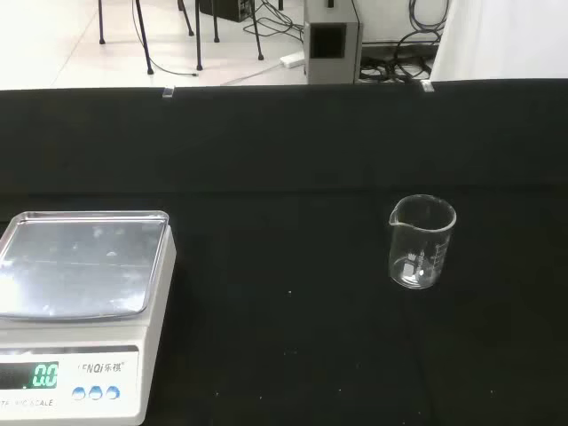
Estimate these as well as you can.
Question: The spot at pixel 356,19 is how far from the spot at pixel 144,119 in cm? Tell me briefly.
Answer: It comes to 161.5 centimeters.

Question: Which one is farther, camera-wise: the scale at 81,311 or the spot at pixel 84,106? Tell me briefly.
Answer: the spot at pixel 84,106

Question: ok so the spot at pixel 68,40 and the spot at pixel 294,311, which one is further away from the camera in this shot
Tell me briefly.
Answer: The spot at pixel 68,40 is deeper.

